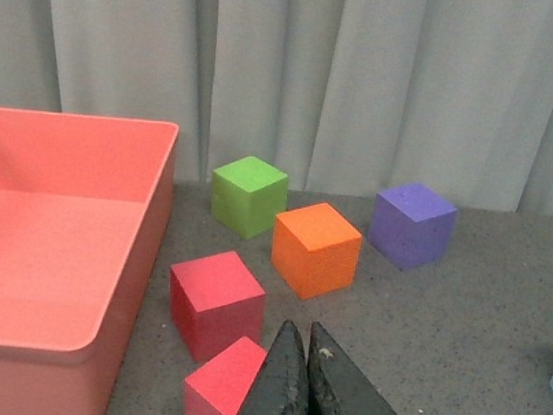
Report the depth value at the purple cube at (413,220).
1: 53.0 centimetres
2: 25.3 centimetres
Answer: 1
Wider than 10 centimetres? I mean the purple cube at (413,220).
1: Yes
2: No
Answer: 2
